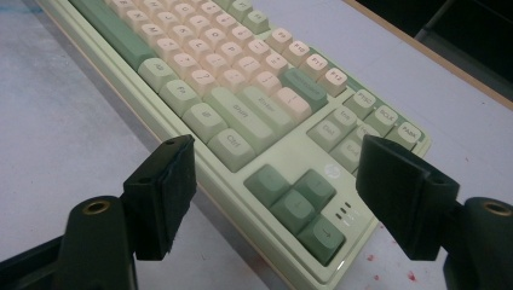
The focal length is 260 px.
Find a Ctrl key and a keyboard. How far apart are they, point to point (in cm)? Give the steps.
Ctrl key: pixel (229, 145), depth: about 14.4 cm
Keyboard: pixel (214, 75), depth: about 17.9 cm
Offset across the image: about 4.9 cm
Depth offset = 17.9 - 14.4 = 3.5 cm
Total distance = sqrt(offset across the image^2 + depth offset^2) = sqrt(4.9^2 + 3.5^2) = 6.0 cm
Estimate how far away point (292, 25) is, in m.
0.313
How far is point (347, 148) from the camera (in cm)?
16.4
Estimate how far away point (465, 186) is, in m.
0.224
